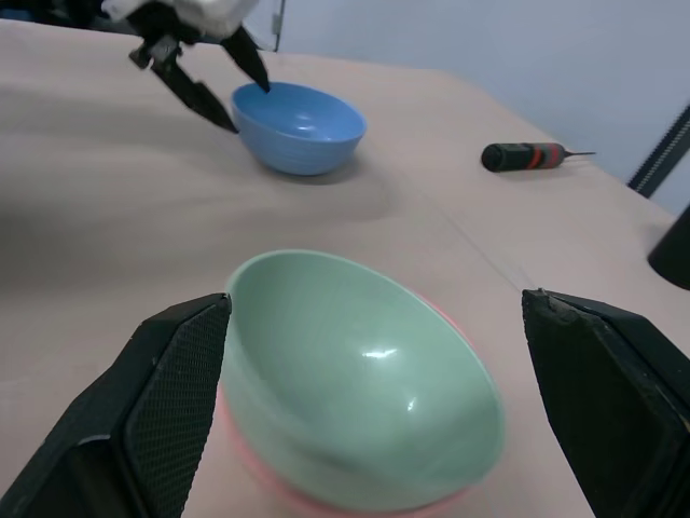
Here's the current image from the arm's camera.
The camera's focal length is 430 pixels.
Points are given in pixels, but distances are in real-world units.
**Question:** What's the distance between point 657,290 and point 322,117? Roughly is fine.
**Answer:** Approximately 39 cm.

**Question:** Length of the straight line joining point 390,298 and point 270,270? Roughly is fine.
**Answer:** Looks like 7 cm.

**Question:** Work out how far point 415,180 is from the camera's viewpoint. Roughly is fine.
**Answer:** Estimated at 47 cm.

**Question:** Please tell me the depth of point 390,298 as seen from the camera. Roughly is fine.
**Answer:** Estimated at 24 cm.

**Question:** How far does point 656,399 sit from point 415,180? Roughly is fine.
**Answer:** That's roughly 43 cm.

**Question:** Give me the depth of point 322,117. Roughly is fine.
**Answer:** Approximately 45 cm.

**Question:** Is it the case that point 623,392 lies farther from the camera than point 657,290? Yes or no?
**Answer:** No

